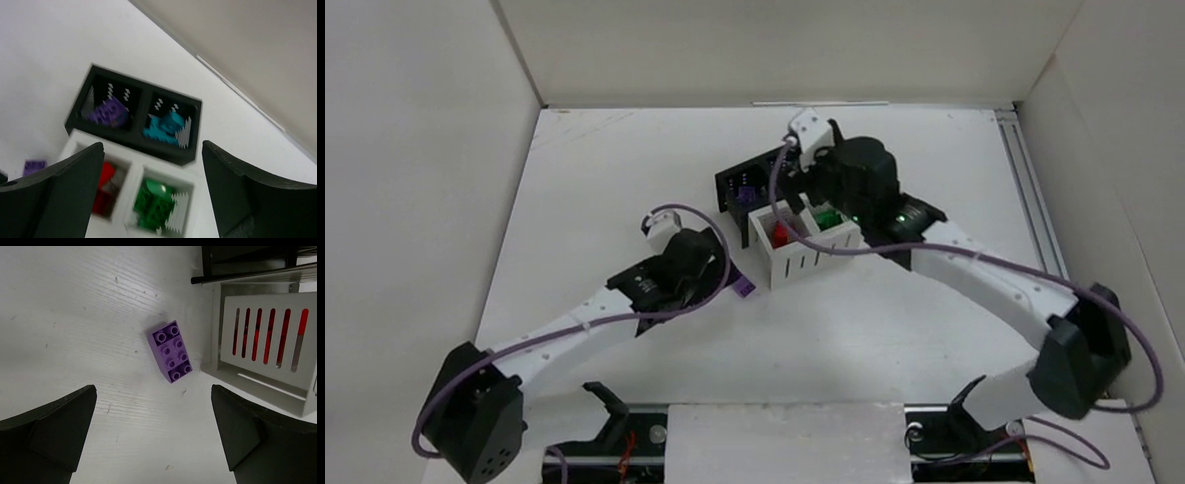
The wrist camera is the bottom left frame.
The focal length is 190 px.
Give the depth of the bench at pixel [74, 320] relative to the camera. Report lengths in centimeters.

17.6 centimeters

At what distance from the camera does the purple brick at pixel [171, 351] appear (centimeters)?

20.9 centimeters

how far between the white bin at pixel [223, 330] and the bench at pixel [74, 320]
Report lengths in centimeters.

15.9 centimeters

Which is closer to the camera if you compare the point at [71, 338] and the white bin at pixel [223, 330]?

the point at [71, 338]

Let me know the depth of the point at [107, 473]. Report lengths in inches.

9.3 inches

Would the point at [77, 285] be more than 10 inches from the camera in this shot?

nope

